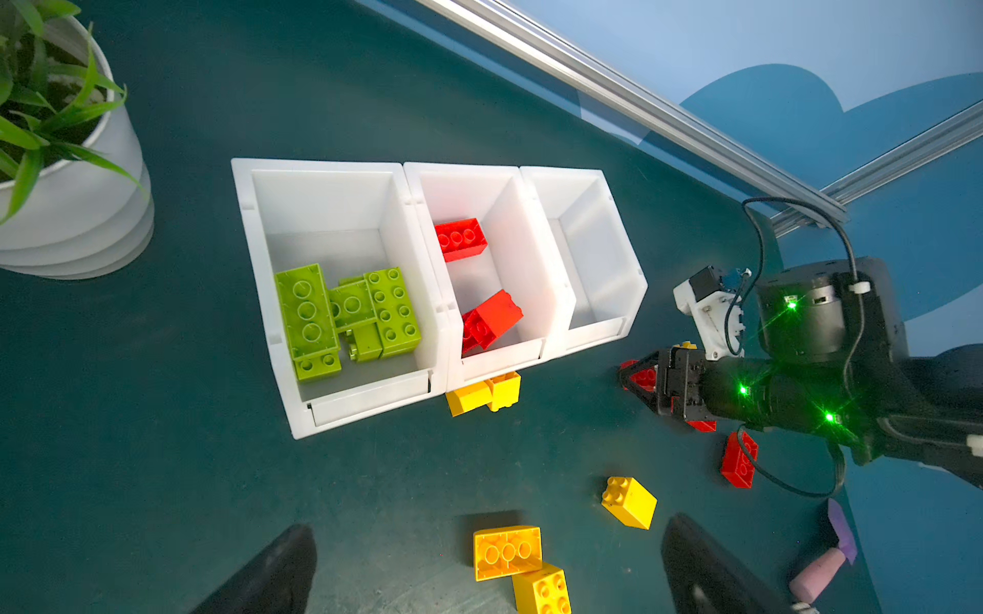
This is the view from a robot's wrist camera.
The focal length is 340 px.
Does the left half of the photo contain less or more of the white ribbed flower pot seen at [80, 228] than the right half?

more

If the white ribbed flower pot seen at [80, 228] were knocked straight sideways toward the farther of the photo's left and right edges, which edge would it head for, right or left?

right

